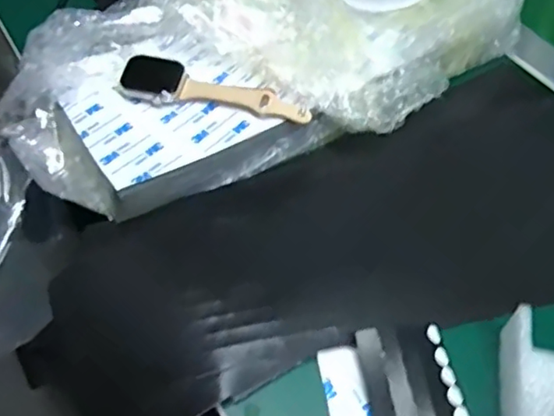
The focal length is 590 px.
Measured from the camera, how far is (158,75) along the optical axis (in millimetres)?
413

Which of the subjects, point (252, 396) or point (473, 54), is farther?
point (473, 54)

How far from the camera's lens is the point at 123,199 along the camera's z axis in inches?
14.26

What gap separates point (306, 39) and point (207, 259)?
669mm

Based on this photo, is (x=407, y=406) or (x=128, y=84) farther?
(x=128, y=84)

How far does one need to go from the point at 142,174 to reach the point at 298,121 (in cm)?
10.8

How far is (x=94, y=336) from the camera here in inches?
39.31

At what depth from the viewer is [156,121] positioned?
1.287 feet

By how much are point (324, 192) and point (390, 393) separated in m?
0.648

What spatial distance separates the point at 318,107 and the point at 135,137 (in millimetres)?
122

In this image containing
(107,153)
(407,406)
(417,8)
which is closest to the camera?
(407,406)

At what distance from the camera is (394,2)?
0.456 meters

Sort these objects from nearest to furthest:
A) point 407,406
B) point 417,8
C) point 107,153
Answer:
1. point 407,406
2. point 107,153
3. point 417,8

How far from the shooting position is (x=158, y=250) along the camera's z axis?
0.992m

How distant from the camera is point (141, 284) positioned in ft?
3.297

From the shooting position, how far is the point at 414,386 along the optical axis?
1.023ft

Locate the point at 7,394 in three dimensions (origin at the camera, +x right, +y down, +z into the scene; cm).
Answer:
(-44.1, 30.5, 96.5)

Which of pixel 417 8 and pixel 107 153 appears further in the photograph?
pixel 417 8

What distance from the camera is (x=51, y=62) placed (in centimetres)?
40.5

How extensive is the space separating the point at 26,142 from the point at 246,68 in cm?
15.8

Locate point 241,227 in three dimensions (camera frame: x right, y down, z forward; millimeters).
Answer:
(-60, 34, 1014)

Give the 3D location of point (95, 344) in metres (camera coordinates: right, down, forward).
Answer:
(-0.309, 0.233, 1.003)

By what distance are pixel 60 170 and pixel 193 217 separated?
23.55 inches
